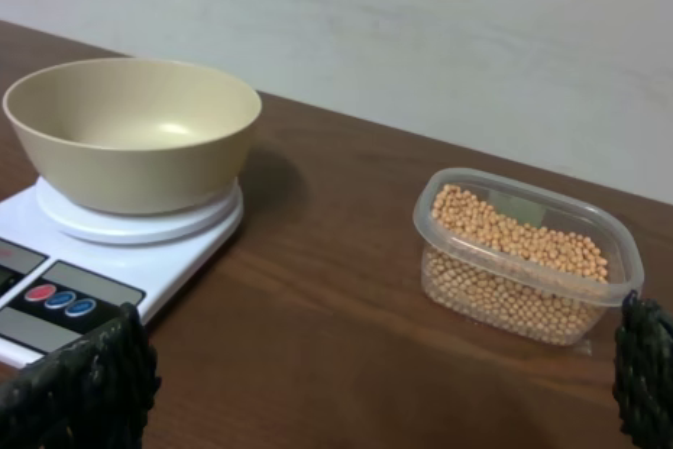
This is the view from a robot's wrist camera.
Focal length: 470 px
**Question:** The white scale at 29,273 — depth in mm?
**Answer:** 289 mm

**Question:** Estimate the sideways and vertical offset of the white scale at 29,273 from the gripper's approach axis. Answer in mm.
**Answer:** left: 215 mm, down: 98 mm

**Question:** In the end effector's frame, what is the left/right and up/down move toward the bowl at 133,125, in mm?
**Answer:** left: 208 mm, down: 47 mm

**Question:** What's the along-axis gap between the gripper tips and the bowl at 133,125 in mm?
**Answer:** 311 mm

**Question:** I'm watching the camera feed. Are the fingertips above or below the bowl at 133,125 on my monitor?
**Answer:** below

